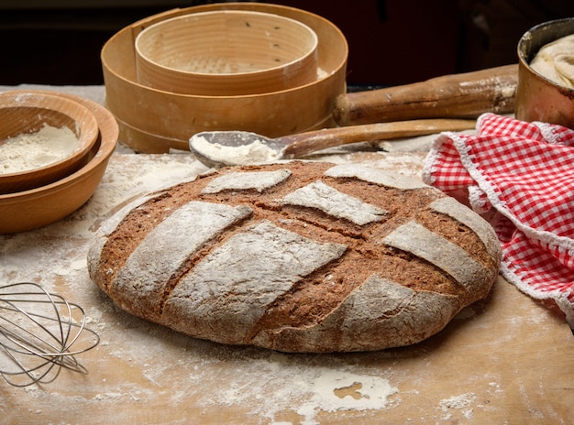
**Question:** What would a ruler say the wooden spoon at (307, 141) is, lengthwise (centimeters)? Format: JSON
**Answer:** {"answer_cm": 25.8}

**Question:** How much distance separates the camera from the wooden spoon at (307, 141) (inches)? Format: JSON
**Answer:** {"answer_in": 37.7}

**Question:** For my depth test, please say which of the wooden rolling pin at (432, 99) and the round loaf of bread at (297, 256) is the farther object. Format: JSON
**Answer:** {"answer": "wooden rolling pin"}

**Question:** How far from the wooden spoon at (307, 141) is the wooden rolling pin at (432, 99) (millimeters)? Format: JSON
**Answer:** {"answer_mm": 141}

